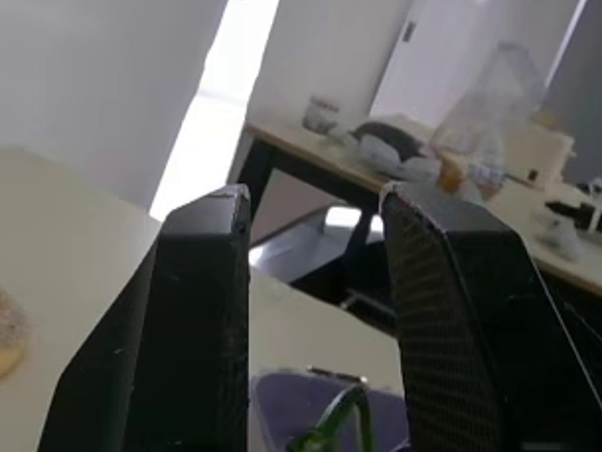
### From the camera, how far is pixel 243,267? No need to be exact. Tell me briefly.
Somewhere near 8 cm.

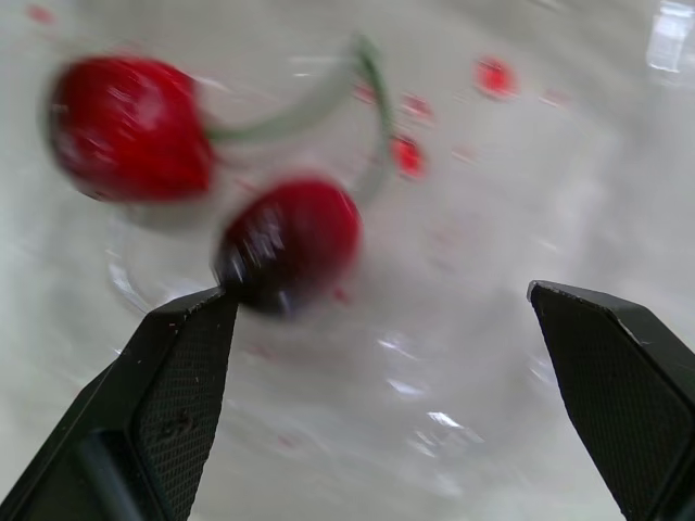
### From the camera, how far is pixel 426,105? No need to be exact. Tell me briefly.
Somewhere near 11 cm.

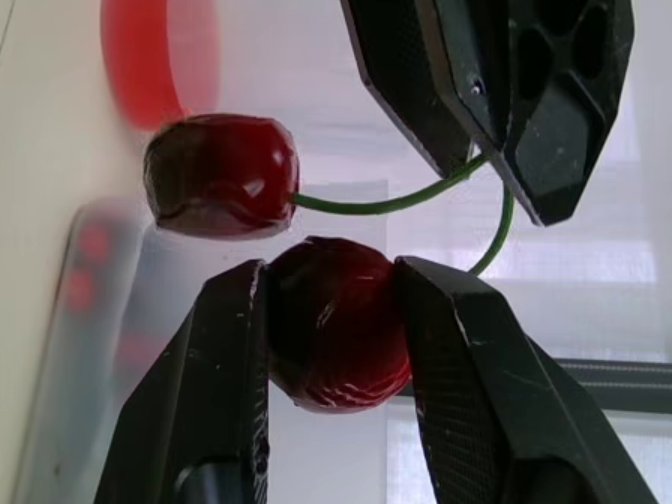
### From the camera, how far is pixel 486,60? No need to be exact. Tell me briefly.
Somewhere near 8 cm.

